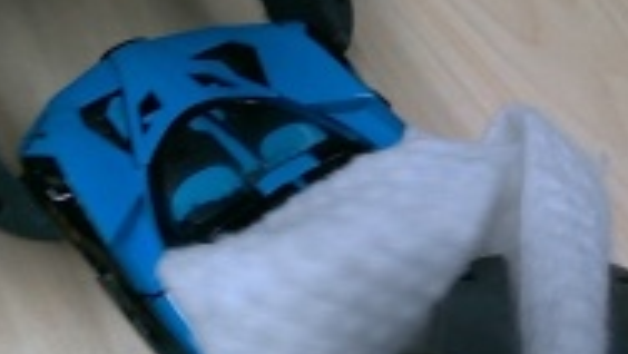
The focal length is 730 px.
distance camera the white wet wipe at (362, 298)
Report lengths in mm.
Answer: 97 mm
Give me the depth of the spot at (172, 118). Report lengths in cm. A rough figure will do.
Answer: 15 cm
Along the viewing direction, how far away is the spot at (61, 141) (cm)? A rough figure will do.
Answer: 15 cm
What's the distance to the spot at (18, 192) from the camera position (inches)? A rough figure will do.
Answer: 6 in
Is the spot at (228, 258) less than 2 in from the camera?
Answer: no
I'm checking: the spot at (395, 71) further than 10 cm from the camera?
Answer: yes
